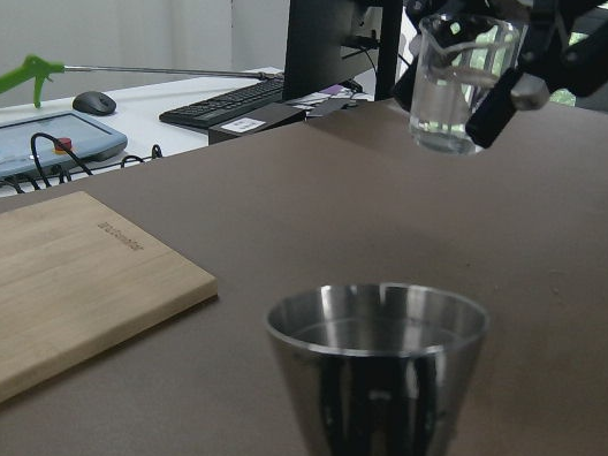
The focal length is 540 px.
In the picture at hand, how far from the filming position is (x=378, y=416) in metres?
0.15

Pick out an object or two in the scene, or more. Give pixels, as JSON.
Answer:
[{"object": "clear glass cup", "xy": [458, 78]}]

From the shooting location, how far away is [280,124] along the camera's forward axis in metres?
1.06

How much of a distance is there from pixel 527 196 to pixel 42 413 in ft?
2.02

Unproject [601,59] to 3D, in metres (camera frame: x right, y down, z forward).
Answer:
(0.140, -0.079, 0.244)

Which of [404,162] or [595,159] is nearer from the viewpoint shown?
[404,162]

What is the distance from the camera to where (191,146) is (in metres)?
1.07

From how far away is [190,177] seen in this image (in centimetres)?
70.4

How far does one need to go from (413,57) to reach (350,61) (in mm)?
874

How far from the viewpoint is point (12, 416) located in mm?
355

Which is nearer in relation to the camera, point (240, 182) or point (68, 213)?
point (68, 213)

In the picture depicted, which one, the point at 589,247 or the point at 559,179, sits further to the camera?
the point at 559,179

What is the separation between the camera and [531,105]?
25.5 centimetres

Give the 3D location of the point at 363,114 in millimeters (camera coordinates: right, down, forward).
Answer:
(113, -216, 1012)

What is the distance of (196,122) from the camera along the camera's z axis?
1155 millimetres

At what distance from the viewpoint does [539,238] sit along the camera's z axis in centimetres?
60.5

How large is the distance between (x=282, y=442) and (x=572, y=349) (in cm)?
25.6

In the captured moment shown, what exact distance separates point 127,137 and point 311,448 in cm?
103.0
